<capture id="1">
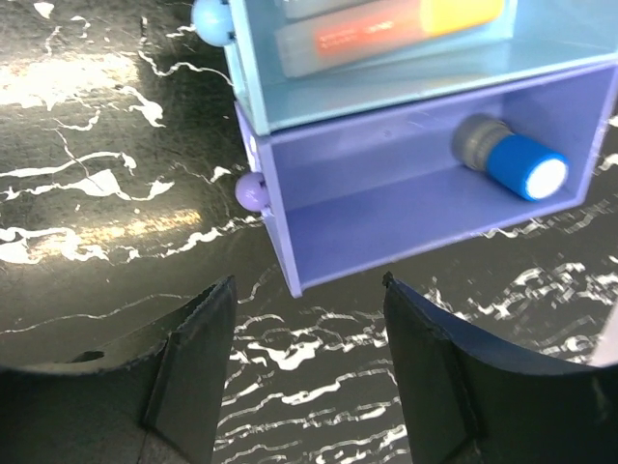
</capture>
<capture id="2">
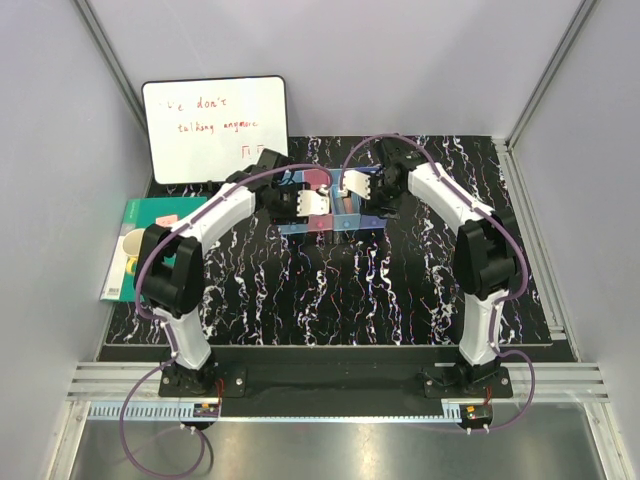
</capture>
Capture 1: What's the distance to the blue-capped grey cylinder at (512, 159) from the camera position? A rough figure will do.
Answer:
approx. 20cm
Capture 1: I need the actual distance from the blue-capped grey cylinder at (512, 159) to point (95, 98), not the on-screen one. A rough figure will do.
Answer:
approx. 21cm
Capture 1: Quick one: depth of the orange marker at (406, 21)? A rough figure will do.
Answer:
approx. 18cm
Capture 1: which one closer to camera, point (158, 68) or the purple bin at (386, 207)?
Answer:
point (158, 68)
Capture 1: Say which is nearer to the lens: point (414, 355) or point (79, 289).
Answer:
point (414, 355)
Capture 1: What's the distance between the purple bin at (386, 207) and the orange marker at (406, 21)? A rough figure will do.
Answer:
approx. 10cm
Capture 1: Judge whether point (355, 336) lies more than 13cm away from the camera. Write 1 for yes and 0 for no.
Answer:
1
